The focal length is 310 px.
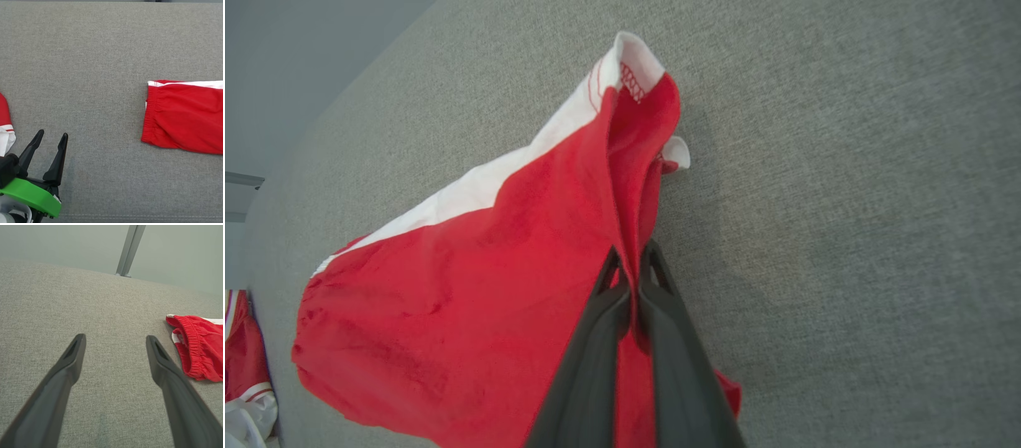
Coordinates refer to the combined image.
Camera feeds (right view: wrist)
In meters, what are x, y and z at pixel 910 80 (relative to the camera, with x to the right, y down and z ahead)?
(0.111, -0.054, 0.113)

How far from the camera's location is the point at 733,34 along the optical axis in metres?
0.141

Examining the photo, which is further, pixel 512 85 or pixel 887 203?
pixel 512 85

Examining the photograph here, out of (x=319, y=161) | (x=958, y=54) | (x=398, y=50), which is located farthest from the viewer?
(x=319, y=161)

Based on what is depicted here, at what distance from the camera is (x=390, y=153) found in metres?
0.247

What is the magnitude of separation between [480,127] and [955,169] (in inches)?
9.43

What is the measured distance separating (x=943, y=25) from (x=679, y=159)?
4.44 inches

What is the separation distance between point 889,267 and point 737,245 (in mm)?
55

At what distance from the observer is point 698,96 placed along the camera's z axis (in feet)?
0.475

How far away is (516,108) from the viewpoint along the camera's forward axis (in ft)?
0.623

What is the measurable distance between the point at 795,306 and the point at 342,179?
0.381 metres

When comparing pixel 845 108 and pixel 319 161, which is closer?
pixel 845 108

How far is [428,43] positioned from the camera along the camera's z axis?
0.243m

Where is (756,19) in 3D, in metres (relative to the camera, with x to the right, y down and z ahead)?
(0.061, -0.092, 0.137)

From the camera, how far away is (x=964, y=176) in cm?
10.5

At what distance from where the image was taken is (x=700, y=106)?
0.144 meters

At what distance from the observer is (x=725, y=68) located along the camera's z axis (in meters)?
0.141

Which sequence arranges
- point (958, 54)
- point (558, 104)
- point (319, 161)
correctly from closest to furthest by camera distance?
point (958, 54), point (558, 104), point (319, 161)

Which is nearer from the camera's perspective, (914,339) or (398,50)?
(914,339)

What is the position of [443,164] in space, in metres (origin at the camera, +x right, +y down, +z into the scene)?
(-0.126, -0.041, 0.214)

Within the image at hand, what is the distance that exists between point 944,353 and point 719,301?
3.16 inches

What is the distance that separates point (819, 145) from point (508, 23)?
0.204 metres

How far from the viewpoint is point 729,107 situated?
0.457 feet
